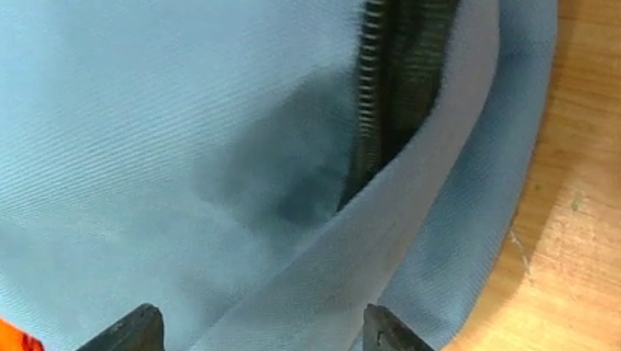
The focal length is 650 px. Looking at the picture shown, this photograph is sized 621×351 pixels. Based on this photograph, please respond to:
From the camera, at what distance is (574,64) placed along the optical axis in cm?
17.7

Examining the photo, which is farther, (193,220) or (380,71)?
(193,220)

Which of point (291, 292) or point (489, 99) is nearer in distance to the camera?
point (291, 292)

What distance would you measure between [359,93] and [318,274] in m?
0.042

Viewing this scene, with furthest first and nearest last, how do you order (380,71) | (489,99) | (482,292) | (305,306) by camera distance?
(482,292)
(489,99)
(305,306)
(380,71)

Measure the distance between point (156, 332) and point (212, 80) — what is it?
57mm

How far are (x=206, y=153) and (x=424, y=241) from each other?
70 mm

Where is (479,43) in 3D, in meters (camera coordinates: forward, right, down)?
(0.136, 0.034, -0.027)

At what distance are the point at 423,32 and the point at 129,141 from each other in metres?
0.076

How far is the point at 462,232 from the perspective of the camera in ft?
0.609

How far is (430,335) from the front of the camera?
0.197 meters

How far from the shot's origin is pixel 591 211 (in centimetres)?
18.2

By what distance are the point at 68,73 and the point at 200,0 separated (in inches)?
1.69

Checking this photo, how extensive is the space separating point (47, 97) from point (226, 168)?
5.2 cm

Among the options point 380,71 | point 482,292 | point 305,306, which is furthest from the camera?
point 482,292

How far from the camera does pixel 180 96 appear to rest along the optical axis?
5.97 inches

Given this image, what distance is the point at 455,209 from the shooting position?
0.184 meters

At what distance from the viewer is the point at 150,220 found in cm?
17.2

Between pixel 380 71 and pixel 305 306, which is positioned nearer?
pixel 380 71

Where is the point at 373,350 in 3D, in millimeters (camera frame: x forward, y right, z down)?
(122, 12, 33)

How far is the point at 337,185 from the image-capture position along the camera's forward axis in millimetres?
157

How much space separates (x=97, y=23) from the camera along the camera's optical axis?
156mm

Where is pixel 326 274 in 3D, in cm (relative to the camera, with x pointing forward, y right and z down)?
(14.8, 0.4, 2.3)
